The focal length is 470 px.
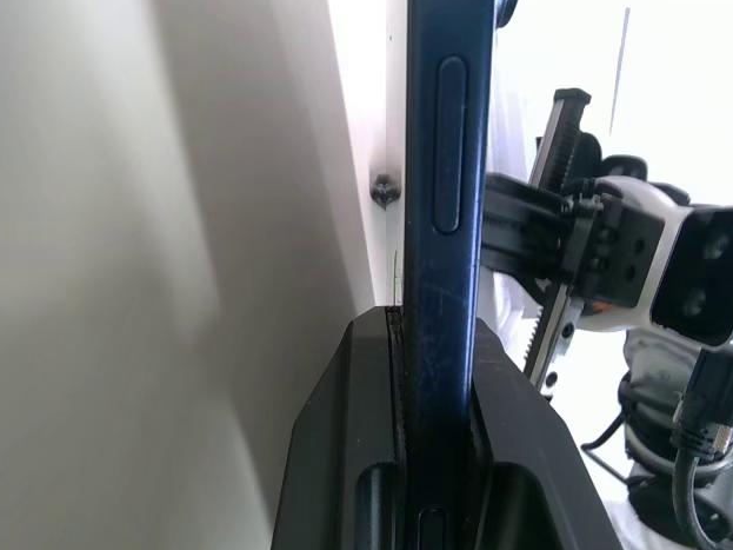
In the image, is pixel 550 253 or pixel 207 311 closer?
pixel 207 311

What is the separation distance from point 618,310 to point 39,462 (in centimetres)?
17.0

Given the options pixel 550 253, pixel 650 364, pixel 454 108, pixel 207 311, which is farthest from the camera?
pixel 650 364

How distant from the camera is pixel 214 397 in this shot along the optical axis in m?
0.084

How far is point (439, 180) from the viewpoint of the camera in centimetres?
6.1

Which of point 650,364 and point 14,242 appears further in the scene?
point 650,364

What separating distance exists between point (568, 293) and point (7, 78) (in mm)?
158

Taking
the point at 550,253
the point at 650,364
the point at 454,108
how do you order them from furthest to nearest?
the point at 650,364 > the point at 550,253 > the point at 454,108

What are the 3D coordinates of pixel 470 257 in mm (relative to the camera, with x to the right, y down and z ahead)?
(14, -2, 62)

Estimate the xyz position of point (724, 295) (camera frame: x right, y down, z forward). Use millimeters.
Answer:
(106, 6, 135)

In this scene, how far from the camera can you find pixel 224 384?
0.281 feet

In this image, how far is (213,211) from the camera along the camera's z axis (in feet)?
0.290

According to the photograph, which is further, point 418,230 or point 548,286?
point 548,286

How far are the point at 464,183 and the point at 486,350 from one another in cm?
3.0

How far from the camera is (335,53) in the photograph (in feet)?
0.438

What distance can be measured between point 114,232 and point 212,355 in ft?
0.088

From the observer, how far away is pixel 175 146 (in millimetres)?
83

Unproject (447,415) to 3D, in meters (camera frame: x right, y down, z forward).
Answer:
(0.011, 0.018, 0.061)

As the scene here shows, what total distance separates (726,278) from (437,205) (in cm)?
12.3

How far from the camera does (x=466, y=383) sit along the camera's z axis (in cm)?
6.1

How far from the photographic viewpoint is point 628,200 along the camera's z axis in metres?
0.171

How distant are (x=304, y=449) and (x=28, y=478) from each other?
0.043 metres

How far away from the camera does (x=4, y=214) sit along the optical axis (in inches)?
2.55
